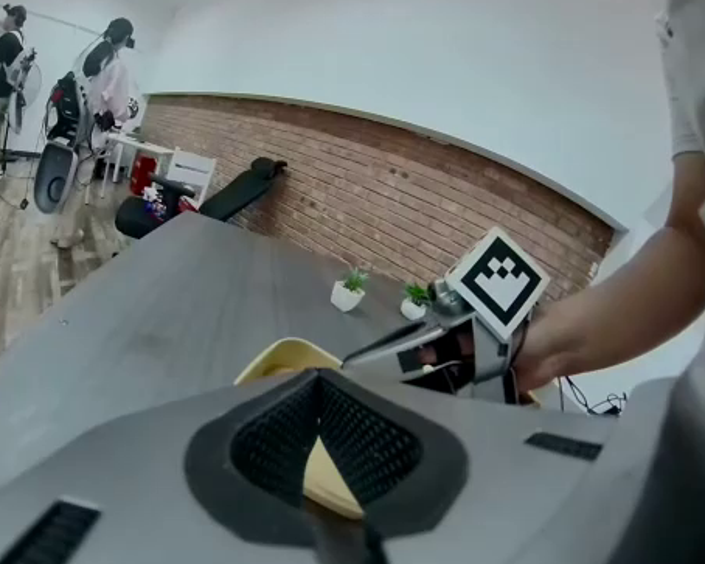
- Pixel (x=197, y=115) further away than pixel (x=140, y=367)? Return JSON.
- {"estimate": true}
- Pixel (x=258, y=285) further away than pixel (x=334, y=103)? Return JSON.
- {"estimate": false}
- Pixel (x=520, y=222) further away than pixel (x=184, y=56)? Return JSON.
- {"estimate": false}
